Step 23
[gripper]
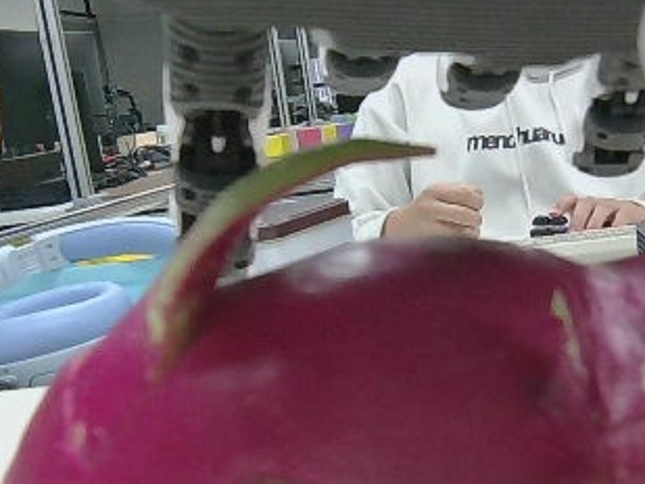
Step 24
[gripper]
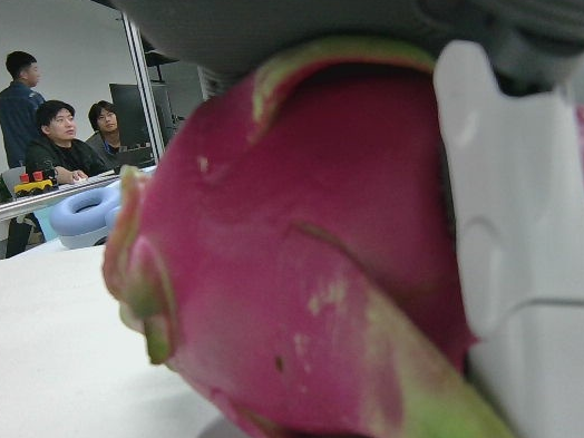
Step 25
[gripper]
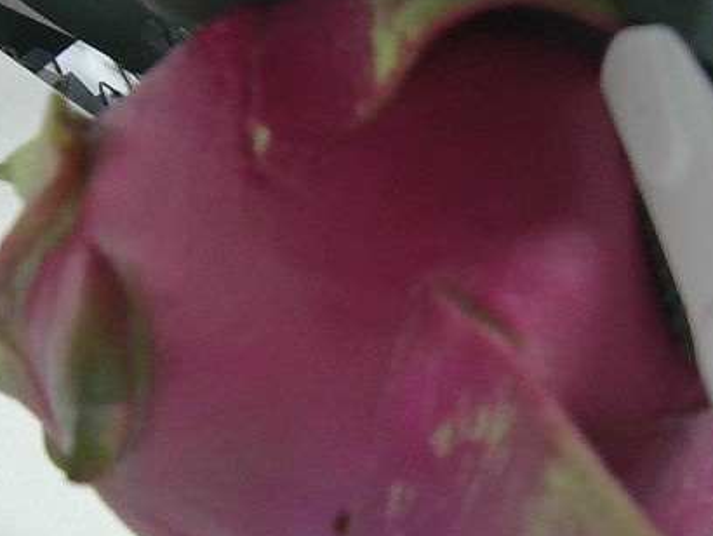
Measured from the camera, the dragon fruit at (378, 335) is 8.6 centimeters away.
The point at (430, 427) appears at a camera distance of 8.5 centimeters.
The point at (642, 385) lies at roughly 8.9 centimeters from the camera.
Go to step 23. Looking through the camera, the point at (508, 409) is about 10.9 centimeters away.
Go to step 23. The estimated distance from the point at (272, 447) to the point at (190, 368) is 1.5 centimeters.
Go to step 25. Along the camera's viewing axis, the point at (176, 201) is 9.3 centimeters out.
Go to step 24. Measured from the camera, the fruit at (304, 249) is 8.6 centimeters away.
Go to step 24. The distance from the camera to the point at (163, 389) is 19.1 centimeters.
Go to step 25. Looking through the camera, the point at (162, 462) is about 9.6 centimeters away.
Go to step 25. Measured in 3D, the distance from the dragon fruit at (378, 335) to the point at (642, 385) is 3.0 centimeters.
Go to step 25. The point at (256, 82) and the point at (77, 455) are 4.8 centimeters apart.
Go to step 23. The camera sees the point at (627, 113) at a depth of 17.7 centimeters.
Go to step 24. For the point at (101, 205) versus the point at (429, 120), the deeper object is the point at (101, 205).
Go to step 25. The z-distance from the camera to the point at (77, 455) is 9.6 centimeters.
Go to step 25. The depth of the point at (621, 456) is 8.9 centimeters.
